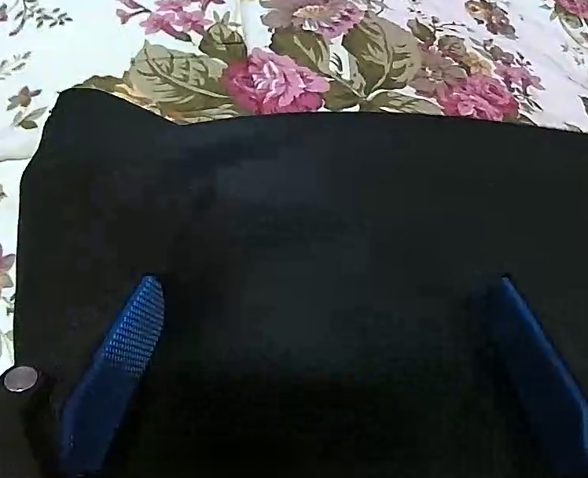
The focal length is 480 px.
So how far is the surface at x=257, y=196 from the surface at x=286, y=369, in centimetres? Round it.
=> 6
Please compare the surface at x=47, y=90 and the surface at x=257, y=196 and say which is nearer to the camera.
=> surface at x=257, y=196
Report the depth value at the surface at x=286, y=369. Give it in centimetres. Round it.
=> 12
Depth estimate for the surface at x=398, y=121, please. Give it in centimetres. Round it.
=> 18
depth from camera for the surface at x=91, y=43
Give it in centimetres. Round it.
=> 21
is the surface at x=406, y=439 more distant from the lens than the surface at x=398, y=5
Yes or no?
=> No.
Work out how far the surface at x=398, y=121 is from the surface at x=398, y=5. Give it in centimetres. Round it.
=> 13
